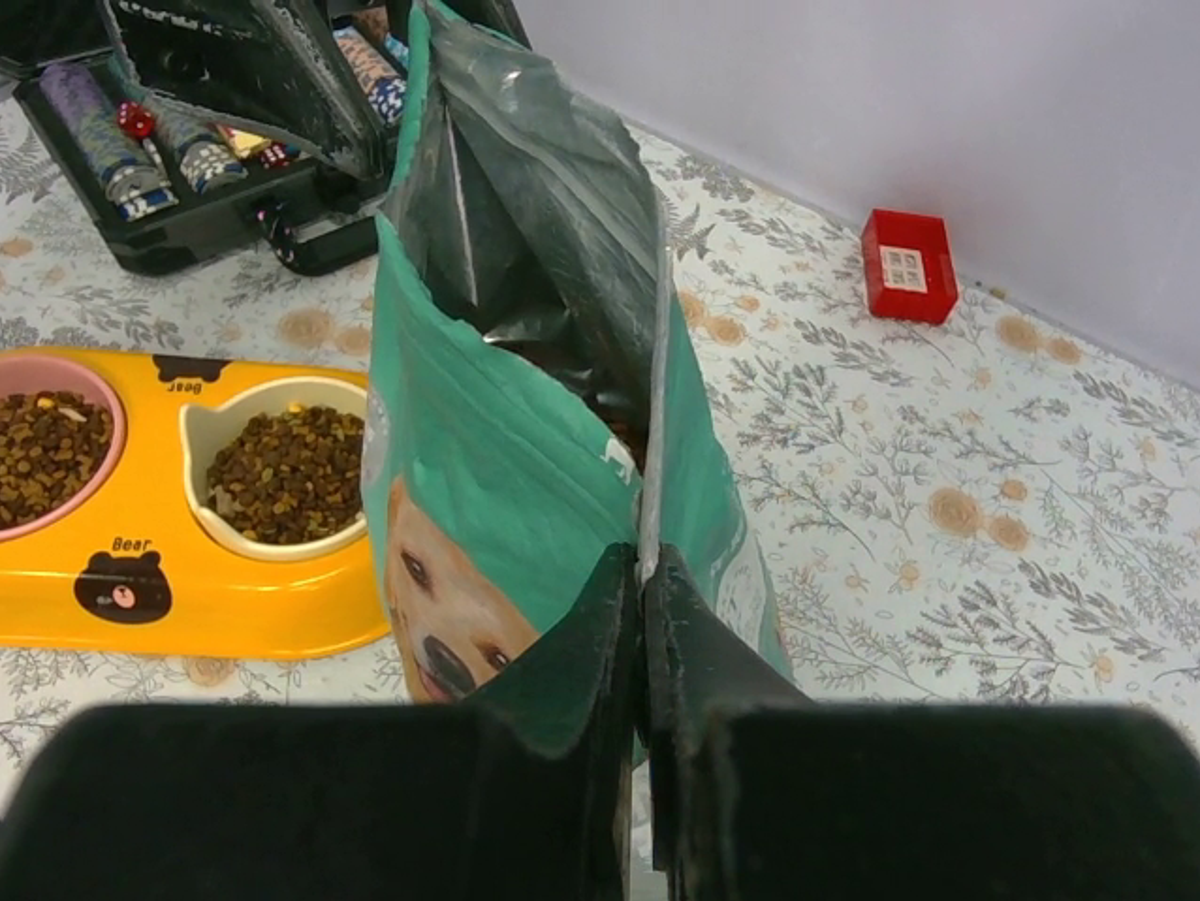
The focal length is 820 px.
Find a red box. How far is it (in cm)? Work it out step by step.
Pixel: (913, 292)
Edges: (864, 270), (952, 265)
Span in pixels = sqrt((952 - 864)^2 + (270 - 265)^2) = 88 px
Real span ≈ 7.4 cm
Distance from the camera = focal length * real span / span in pixels = 820 * 7.4 / 88 = 69.0 cm
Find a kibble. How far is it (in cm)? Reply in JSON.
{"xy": [283, 474], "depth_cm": 48.4}
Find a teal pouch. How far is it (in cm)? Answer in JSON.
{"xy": [536, 497], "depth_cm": 16.6}
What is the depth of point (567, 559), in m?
0.17
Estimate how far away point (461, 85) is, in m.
0.20
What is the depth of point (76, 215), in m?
0.64
